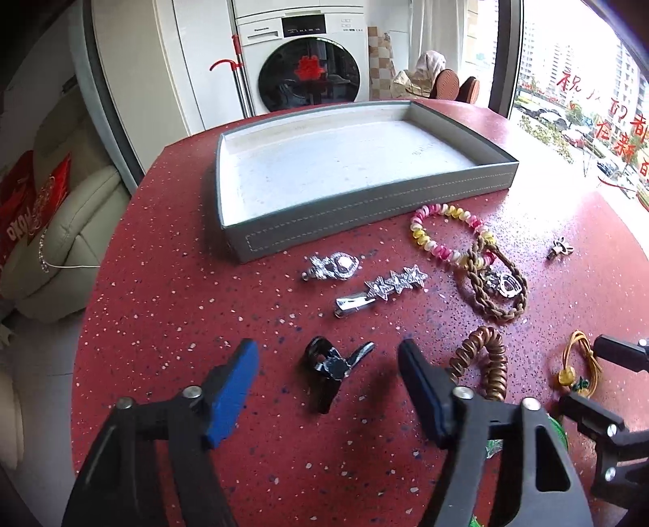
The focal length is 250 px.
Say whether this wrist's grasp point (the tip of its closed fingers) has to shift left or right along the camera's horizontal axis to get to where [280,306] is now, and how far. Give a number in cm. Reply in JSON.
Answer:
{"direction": "left", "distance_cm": 2.8}

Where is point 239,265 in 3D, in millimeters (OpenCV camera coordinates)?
(-64, -9, 173)

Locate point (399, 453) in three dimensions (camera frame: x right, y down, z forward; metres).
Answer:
(0.035, 0.086, 0.097)

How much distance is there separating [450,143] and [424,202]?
165mm

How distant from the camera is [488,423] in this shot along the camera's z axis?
2.20 inches

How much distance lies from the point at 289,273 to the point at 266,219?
0.130ft

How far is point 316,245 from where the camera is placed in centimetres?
17.7

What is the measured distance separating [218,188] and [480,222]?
0.695 ft

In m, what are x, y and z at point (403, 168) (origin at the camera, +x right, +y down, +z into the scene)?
(0.077, -0.110, 0.227)

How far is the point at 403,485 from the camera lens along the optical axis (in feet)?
0.281

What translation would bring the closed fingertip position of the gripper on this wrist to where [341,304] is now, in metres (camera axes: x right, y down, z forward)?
(0.008, -0.020, 0.007)

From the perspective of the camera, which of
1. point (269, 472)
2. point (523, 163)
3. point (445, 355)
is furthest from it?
point (523, 163)

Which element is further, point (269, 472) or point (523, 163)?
point (523, 163)

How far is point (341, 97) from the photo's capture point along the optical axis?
3.328ft

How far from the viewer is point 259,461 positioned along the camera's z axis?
0.098 metres

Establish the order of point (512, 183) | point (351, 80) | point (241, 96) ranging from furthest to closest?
point (351, 80), point (241, 96), point (512, 183)

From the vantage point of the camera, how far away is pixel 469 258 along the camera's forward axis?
5.76 inches

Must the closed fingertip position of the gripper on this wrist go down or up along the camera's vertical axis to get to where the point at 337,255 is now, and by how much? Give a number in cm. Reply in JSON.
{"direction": "up", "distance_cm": 4.9}

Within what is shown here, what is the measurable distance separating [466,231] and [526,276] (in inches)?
2.45

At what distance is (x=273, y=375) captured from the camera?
0.126m

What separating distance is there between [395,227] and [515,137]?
40.6 cm

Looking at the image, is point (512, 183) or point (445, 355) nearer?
point (445, 355)

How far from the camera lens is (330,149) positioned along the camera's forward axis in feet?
0.858

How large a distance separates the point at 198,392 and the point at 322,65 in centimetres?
128.9

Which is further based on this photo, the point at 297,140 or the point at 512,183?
the point at 297,140

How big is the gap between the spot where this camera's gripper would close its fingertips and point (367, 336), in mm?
23

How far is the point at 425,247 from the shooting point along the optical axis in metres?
0.165
